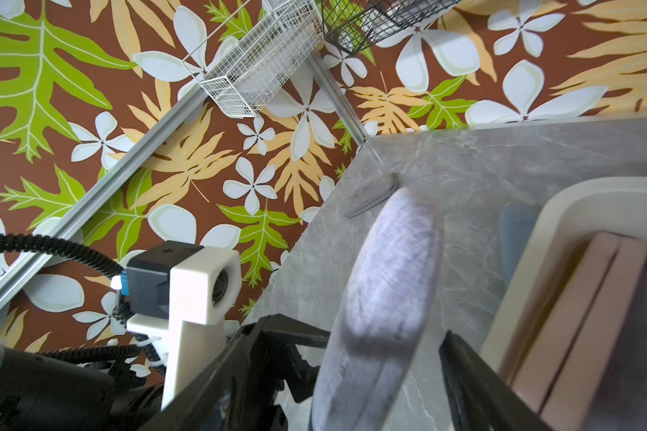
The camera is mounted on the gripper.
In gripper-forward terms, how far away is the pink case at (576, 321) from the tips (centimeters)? 5.1 centimeters.
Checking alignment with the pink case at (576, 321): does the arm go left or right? Right.
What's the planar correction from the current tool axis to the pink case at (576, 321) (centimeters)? Right by 15.5 centimeters, down by 4.1 centimeters.
